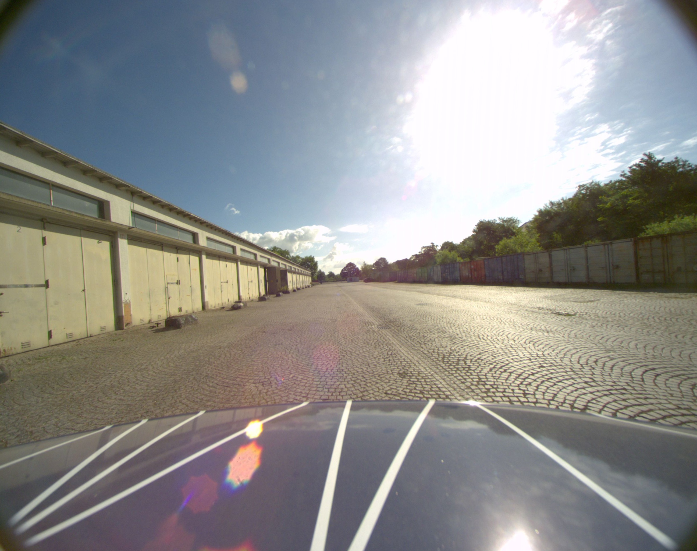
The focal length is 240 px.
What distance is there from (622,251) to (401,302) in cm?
1242

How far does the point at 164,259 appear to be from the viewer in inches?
471

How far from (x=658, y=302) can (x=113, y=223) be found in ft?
67.8

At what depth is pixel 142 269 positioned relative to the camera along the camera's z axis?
34.5 ft

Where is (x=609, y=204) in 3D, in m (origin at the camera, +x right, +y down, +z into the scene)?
(31.44, -8.89, 29.60)

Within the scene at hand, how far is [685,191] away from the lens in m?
22.9

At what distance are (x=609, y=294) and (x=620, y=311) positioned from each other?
520 centimetres

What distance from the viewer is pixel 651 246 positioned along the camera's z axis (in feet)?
40.5

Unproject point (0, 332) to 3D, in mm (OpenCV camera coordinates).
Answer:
(-8456, 1307, 5924)

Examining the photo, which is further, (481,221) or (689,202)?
(481,221)

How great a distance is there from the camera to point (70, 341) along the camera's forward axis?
7.49m

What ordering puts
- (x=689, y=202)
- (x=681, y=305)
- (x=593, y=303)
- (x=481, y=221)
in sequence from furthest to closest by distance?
(x=481, y=221) → (x=689, y=202) → (x=593, y=303) → (x=681, y=305)

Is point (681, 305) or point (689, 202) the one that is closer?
point (681, 305)

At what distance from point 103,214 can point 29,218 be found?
7.89 feet

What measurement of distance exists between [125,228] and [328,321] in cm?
879

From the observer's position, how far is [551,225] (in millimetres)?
39629

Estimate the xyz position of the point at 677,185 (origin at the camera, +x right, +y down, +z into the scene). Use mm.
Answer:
(31524, -8947, 23564)

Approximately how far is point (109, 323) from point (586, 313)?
55.8ft

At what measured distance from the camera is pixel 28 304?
6.51 meters

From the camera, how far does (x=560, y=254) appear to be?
1720cm

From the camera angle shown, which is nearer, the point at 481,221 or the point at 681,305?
the point at 681,305

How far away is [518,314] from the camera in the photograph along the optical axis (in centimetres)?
942

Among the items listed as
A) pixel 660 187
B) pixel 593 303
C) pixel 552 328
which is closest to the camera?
pixel 552 328
